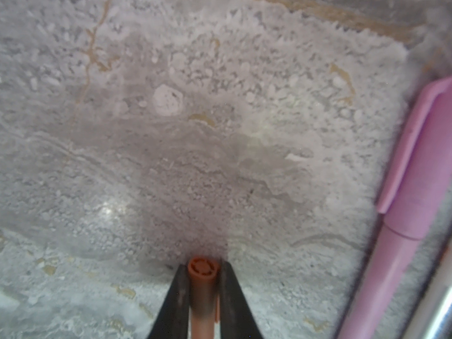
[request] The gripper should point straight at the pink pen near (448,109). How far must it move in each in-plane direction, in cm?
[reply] right 8.6 centimeters, then up 6.6 centimeters
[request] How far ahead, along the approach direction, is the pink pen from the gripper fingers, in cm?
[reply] 1.0 centimeters
